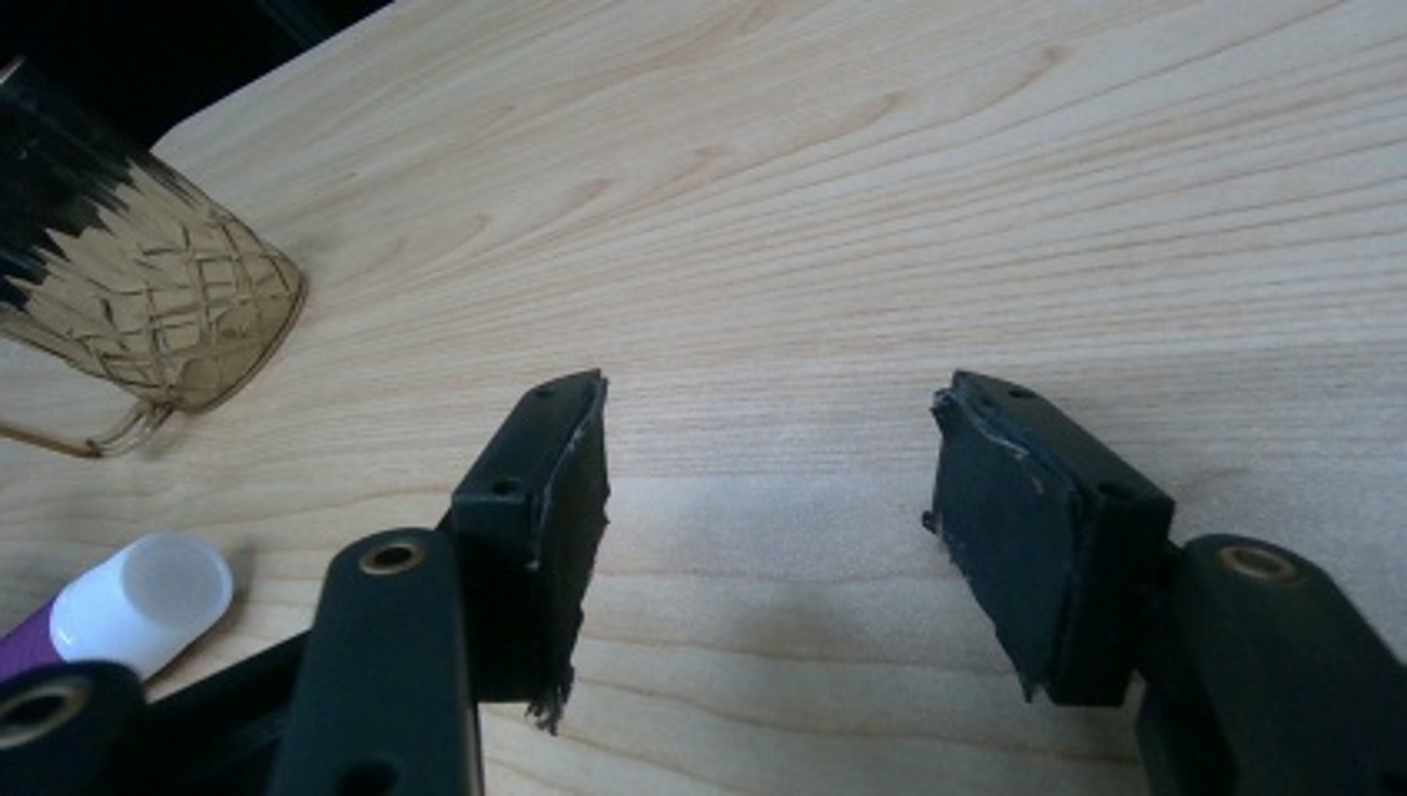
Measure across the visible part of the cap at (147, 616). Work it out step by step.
Physical size ≈ 2.7 cm
Edges: (109, 558), (174, 655)
Size in pixels = √((174 − 109)² + (655 − 558)²) = 117 px
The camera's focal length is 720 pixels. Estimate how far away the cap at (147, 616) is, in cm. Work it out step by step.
Distance = focal length × physical size / size in pixels = 720 × 2.7 / 117 = 16.6 cm
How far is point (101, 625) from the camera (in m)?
0.160
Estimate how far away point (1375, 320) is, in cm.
9.4
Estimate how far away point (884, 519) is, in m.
0.112
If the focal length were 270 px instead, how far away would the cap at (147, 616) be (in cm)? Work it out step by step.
Distance = focal length × physical size / size in pixels = 270 × 2.7 / 117 = 6.2 cm
